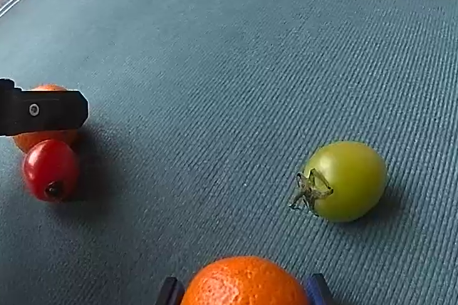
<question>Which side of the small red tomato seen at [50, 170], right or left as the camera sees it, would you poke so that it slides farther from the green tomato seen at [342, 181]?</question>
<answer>right</answer>
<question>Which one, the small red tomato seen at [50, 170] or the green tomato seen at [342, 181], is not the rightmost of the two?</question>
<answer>the small red tomato</answer>
